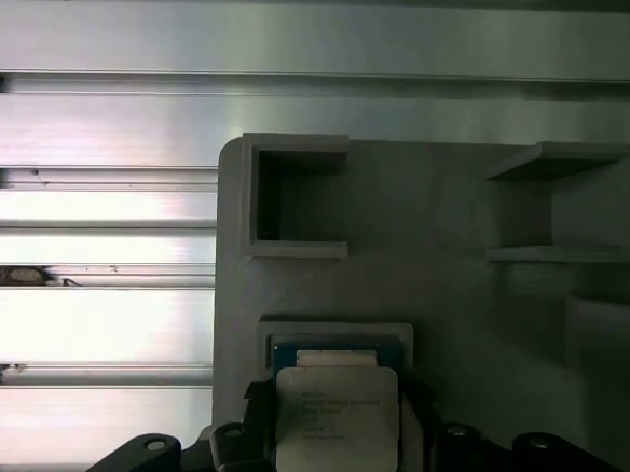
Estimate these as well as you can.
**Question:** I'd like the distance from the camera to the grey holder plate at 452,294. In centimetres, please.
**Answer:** 17.0 centimetres

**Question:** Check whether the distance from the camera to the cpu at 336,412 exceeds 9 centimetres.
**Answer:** yes

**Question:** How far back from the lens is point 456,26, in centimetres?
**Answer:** 18.0 centimetres

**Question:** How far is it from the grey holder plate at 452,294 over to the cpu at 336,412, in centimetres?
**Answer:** 6.5 centimetres

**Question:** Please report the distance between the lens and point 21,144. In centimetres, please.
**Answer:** 17.3 centimetres

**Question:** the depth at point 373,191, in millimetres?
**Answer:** 171 millimetres

